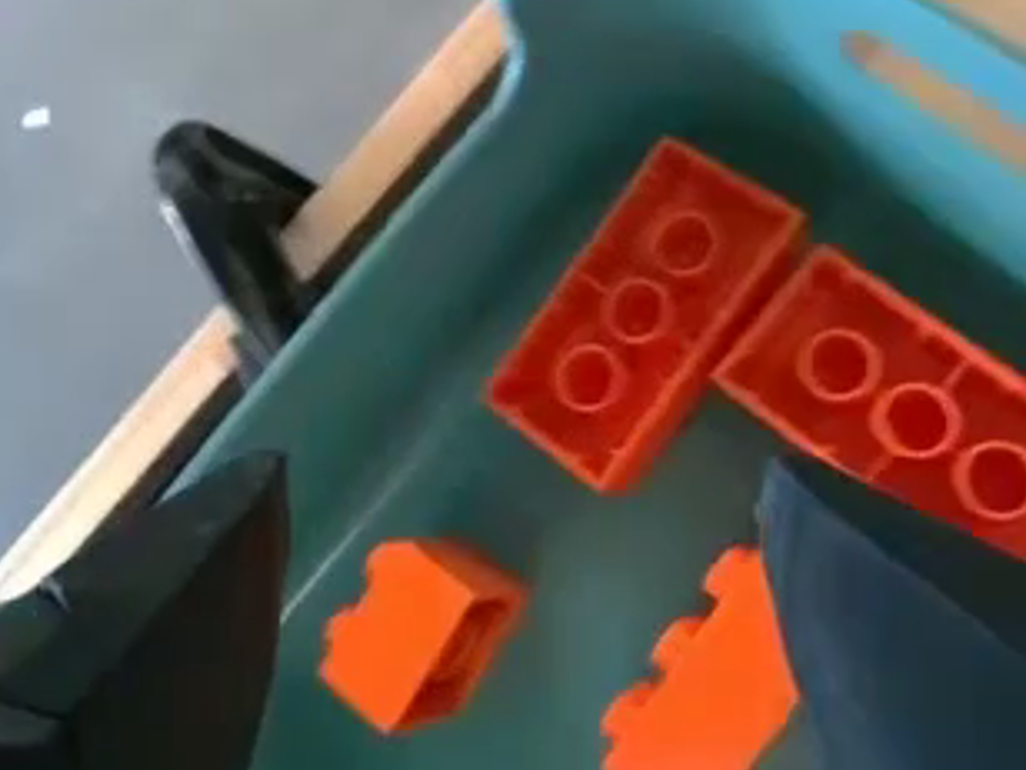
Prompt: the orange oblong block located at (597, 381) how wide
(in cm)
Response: Side to side, the width of the orange oblong block located at (597, 381) is about 3.5 centimeters.

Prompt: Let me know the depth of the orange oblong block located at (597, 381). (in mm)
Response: The camera is separated from the orange oblong block located at (597, 381) by 216 millimeters.

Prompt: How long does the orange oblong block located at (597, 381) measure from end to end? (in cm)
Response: The actual length of the orange oblong block located at (597, 381) is close to 6.5 centimeters.

